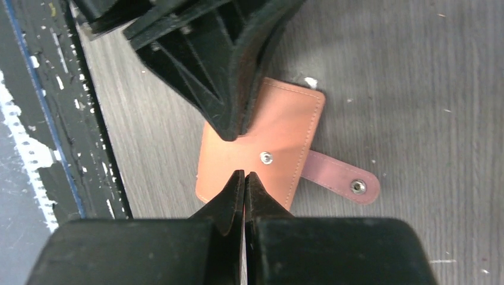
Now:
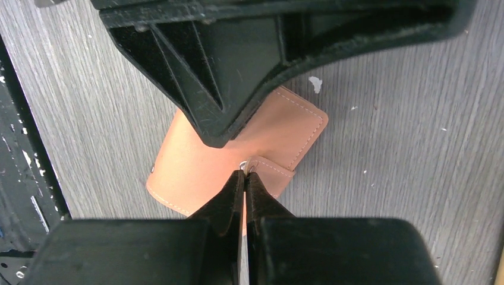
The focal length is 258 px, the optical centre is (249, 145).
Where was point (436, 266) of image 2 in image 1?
[486, 271]
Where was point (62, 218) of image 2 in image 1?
[127, 218]
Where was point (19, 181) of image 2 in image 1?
[99, 187]
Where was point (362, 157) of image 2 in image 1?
[368, 146]
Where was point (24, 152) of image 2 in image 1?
[103, 163]
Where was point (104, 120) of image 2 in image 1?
[154, 133]
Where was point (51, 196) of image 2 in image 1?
[119, 199]
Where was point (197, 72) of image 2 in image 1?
[195, 74]
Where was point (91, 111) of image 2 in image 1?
[145, 127]
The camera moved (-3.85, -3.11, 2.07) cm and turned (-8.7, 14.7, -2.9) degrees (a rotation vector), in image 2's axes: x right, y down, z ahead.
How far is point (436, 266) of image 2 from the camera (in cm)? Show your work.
Match in image 1: (486, 271)
Lens distortion: small
Corrected for the turn = (486, 271) rotated by (8.7, -14.7, 2.9) degrees = (373, 217)
Disparity in x = 373 − 436 = -63 px
Pixels from centre = 373 − 249 = 124 px
Depth = (focal length × move right − pixels from centre × move ahead) / disparity = (258 × (-3.85) − 124 × 2.07) / (-63) = (-993.3 − 256.68) / (-63) = -1249.98 / (-63) = 19.8 cm
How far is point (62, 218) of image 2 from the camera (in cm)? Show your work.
Match in image 1: (127, 218)
Lens distortion: small
Corrected for the turn = (127, 218) rotated by (8.7, -14.7, 2.9) degrees = (35, 177)
Disparity in y = 177 − 218 = -41 px
Pixels from centre = 177 − 145 = 32 px
Depth = (focal length × move down − pixels from centre × move ahead) / disparity = (258 × (-3.11) − 32 × 2.07) / (-41) = (-802.38 − 66.24) / (-41) = -868.62 / (-41) = 21.2 cm
